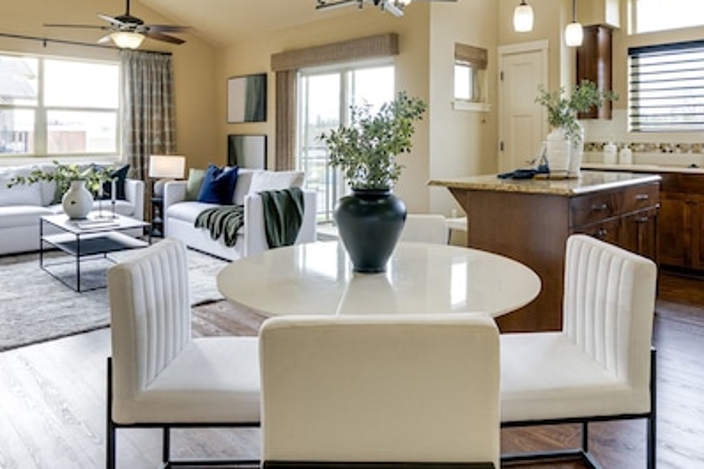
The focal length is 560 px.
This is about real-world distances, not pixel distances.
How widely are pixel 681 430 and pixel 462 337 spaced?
1.79 meters

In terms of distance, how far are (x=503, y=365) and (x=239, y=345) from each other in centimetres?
84

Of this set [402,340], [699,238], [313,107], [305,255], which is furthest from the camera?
[313,107]

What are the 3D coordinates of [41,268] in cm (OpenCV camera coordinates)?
(-275, 29, 519)

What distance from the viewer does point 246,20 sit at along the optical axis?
22.8 ft

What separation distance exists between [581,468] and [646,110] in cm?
443

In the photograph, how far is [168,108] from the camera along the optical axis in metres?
7.63

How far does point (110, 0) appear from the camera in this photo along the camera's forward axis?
23.1 feet

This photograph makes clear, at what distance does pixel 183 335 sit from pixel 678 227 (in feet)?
14.1

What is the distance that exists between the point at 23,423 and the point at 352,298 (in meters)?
1.71

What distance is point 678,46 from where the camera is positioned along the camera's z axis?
5.08 metres

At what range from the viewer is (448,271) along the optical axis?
1888 millimetres

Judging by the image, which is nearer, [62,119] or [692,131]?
[692,131]

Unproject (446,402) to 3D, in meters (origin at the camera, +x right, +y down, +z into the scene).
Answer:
(0.17, 0.30, 1.03)

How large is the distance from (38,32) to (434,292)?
22.1 feet

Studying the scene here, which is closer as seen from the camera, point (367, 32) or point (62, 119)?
point (367, 32)

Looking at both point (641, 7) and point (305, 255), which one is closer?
point (305, 255)

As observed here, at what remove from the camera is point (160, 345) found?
1.69m

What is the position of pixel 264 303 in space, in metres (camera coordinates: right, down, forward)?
(-0.23, 0.18, 1.54)

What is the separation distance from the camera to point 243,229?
17.3 feet

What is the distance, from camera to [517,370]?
1667 mm

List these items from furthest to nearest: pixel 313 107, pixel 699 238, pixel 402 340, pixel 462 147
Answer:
pixel 313 107 > pixel 462 147 > pixel 699 238 > pixel 402 340

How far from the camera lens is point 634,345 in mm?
1547
